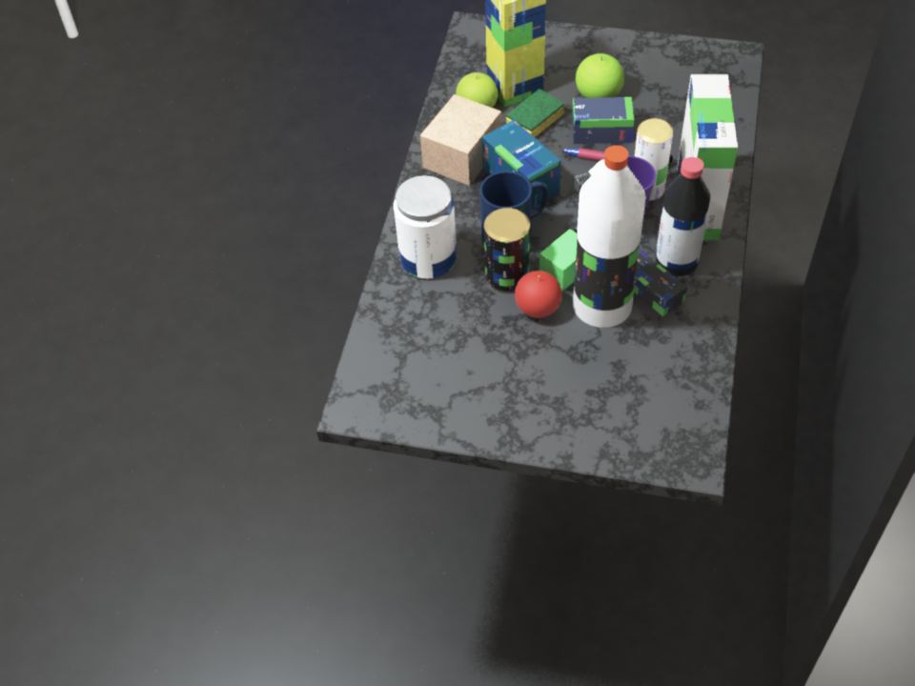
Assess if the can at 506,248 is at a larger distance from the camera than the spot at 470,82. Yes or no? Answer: No
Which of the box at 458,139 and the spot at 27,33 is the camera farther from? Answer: spot at 27,33
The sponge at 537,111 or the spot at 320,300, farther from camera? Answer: spot at 320,300
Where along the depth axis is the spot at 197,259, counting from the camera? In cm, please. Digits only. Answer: 276
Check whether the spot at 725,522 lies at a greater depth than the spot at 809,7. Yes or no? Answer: No
